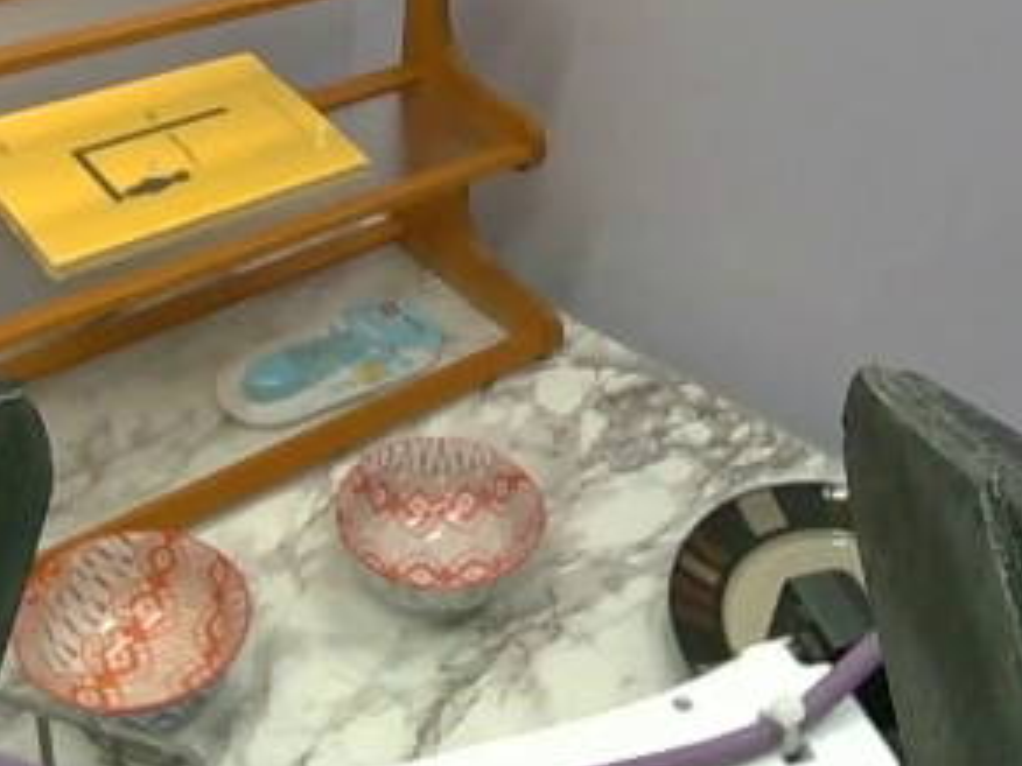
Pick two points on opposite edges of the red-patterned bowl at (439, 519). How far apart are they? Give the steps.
True size ≈ 10.9 cm
Edge pixels: (371, 451), (502, 582)
Size in pixels = √((502 - 371)² + (582 - 451)²) = 185 px
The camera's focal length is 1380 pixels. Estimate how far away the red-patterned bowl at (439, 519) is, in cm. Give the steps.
Distance from the camera = focal length × true size / size in pixels = 1380 × 10.9 / 185 = 81.3 cm
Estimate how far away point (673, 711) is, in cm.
33.3
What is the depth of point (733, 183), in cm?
95.6
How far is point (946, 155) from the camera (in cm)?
84.6
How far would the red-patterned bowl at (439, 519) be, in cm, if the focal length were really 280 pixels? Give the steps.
Distance from the camera = focal length × true size / size in pixels = 280 × 10.9 / 185 = 16.5 cm
